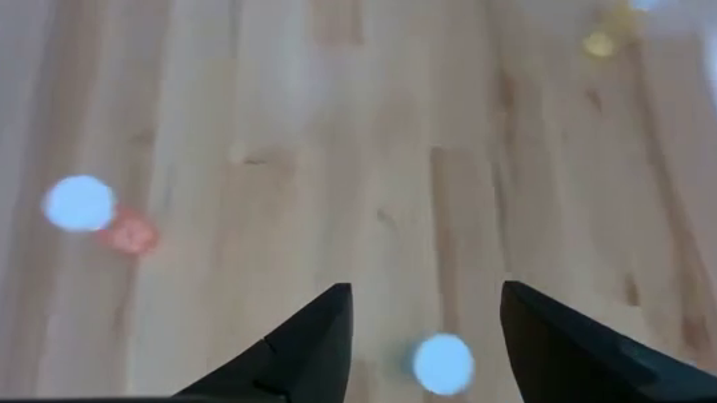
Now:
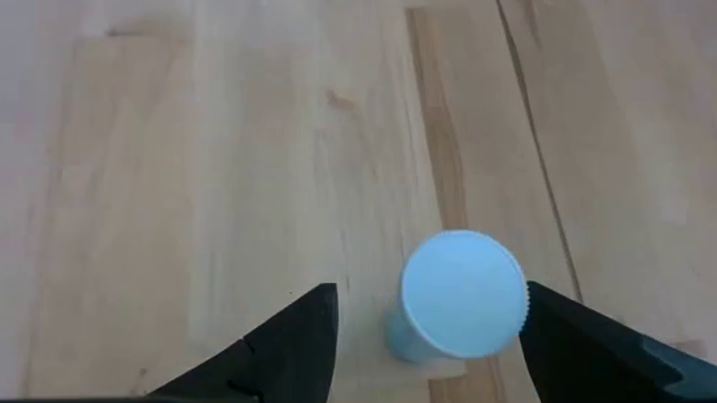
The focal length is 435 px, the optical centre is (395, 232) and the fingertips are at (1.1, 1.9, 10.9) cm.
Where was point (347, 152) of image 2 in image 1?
[387, 253]
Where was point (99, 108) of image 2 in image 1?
[242, 214]
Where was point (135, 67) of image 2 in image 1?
[262, 186]
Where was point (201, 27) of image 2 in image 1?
[302, 160]
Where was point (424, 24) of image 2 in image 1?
[440, 166]
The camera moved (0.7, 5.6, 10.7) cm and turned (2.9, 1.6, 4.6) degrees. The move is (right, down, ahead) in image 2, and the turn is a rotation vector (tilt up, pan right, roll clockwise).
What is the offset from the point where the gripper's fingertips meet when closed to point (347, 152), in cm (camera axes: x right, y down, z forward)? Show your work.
Same point in image 1: (387, 253)
Lens distortion: small
Corrected for the turn = (387, 253) rotated by (-2.9, -1.6, -4.6) degrees = (377, 276)
Shift in y = 276 - 152 = 124 px
Pixels from centre = 276 - 232 = 44 px
Depth = (focal length * move down - pixels from centre * move ahead) / shift = (435 * 5.6 - 44 * 10.7) / 124 = (2436 - 470.8) / 124 = 1965.2 / 124 = 15.8 cm
Right of the camera = (x - centre x) * depth / focal length = (347 - 395) * 15.8 / 435 = -1.7 cm
Down from the camera = (y - centre y) * depth / focal length = (152 - 232) * 15.8 / 435 = -2.9 cm
Offset = (right, down, depth) - fingertips = (-1.7, -2.9, 15.8) - (1.1, 1.9, 10.9) = (-2.8, -4.8, 4.9) cm
If I closed now, would that point be between the fingertips? no
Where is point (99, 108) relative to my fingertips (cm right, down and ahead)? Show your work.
Same point in image 1: (242, 214)
Lens distortion: small
Corrected for the turn = (242, 214) rotated by (-2.9, -1.6, -4.6) degrees = (228, 249)
Shift in y = 249 - 108 = 141 px
Pixels from centre = 249 - 232 = 17 px
Depth = (focal length * move down - pixels from centre * move ahead) / shift = (435 * 5.6 - 17 * 10.7) / 141 = (2436 - 181.9) / 141 = 2254.1 / 141 = 16.0 cm
Right of the camera = (x - centre x) * depth / focal length = (99 - 395) * 16.0 / 435 = -10.9 cm
Down from the camera = (y - centre y) * depth / focal length = (108 - 232) * 16.0 / 435 = -4.6 cm
Offset = (right, down, depth) - fingertips = (-10.9, -4.6, 16.0) - (1.1, 1.9, 10.9) = (-12.0, -6.5, 5.1) cm
If I closed now, would that point be between the fingertips? no
